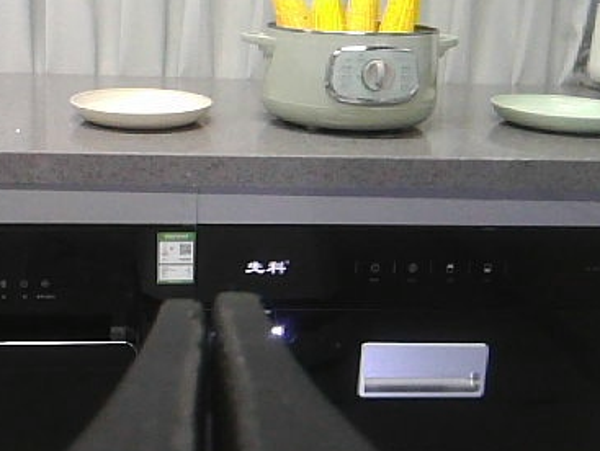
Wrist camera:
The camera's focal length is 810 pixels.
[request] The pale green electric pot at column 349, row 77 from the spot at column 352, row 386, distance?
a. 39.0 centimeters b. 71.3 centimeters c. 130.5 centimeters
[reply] a
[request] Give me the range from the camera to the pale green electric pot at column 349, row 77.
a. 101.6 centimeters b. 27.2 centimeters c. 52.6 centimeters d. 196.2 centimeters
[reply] a
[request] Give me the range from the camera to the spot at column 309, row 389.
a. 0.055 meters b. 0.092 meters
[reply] b
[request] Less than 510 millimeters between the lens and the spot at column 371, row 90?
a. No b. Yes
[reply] a
